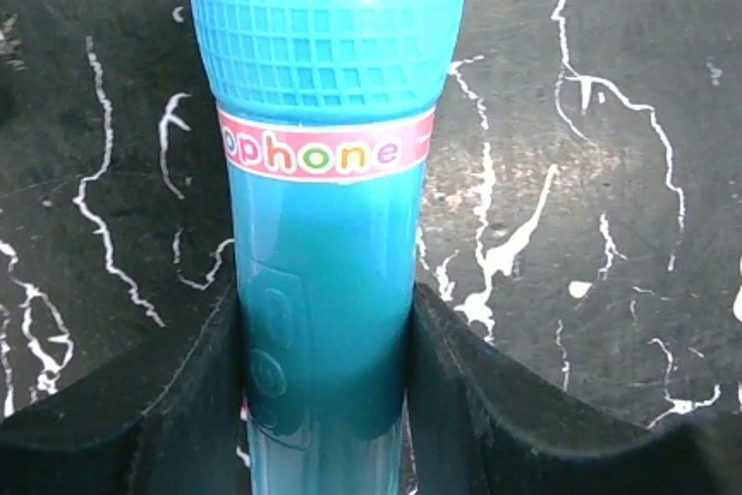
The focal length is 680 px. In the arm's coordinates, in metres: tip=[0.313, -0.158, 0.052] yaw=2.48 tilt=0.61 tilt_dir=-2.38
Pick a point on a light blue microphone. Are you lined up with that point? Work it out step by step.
Light blue microphone: at (320, 54)
Where the gripper would land, going straight down: (325, 295)
Error right in the picture ≈ -0.004 m
Error up in the picture ≈ 0.054 m
Picture right, in the arm's axes = (cos(yaw), sin(yaw)) = (cos(2.48), sin(2.48)) = (-0.789, 0.614)
Picture up, in the arm's axes = (-sin(yaw), cos(yaw)) = (-0.614, -0.789)
Move = error right × picture right + error up × picture up = -0.004 × (-0.789, 0.614) + 0.054 × (-0.614, -0.789) = (-0.030, -0.045) m
New position = tip + move = (0.313, -0.158) + (-0.030, -0.045) = (0.283, -0.203) m
Length of the move = √((-0.030)² + (-0.045)²) = 0.054 m
Lined up (within 0.02 m)? 0.054 ≥ 0.02, so no
